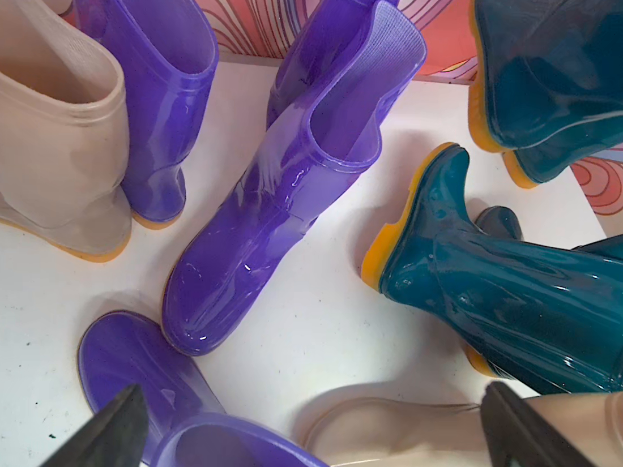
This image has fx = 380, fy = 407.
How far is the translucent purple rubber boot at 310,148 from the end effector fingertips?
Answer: 15.8cm.
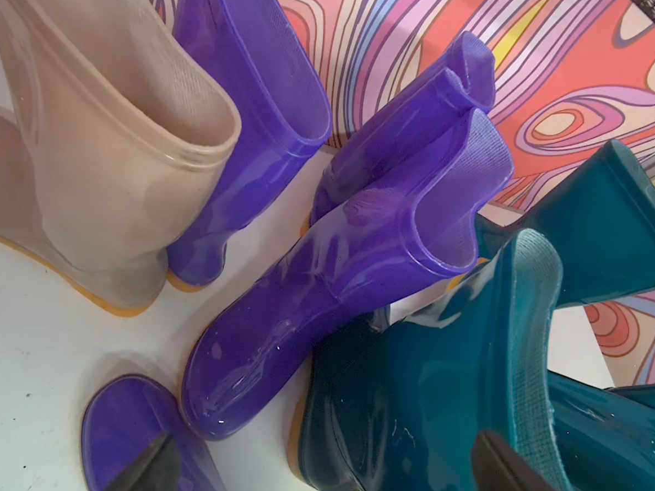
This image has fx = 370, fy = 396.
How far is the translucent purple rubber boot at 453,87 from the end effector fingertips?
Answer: 27.5cm.
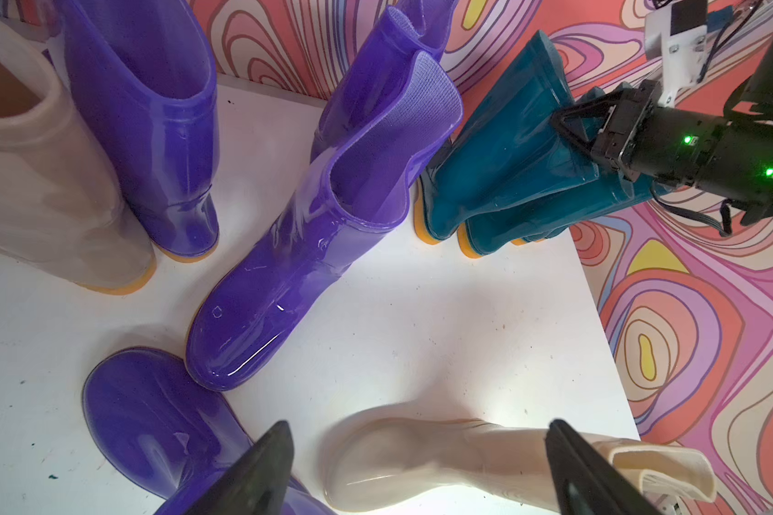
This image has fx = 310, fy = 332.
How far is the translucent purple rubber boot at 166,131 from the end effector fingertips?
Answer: 18.0cm.
